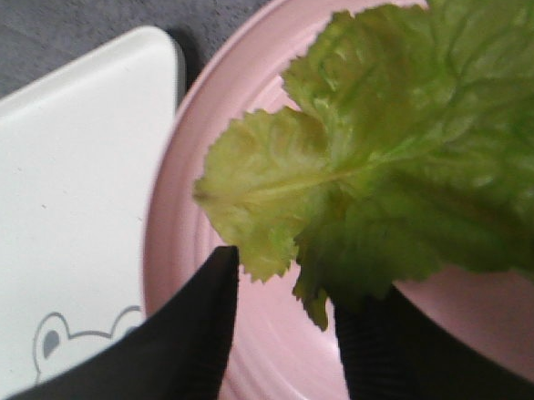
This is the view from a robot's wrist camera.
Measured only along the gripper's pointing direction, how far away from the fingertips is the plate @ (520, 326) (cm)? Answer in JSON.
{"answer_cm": 0.6}
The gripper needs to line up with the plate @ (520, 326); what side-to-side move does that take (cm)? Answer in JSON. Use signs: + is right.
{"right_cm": 6.8}
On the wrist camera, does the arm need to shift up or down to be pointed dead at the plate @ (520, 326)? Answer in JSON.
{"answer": "down"}
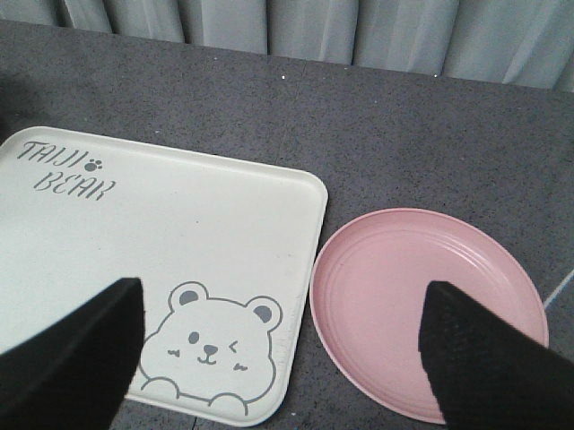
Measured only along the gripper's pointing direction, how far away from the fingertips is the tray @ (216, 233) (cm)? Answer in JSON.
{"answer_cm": 31.1}
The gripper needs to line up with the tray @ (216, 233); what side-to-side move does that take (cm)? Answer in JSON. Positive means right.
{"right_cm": -6.9}
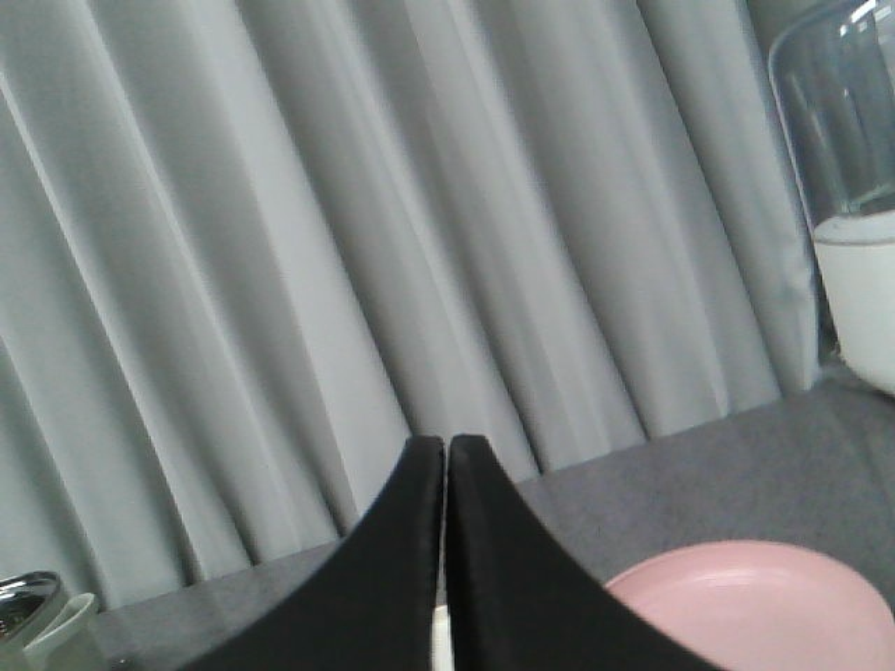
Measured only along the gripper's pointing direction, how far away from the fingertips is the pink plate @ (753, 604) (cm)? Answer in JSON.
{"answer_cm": 25.6}
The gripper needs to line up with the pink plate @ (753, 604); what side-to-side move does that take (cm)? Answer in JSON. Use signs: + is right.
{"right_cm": 20.3}
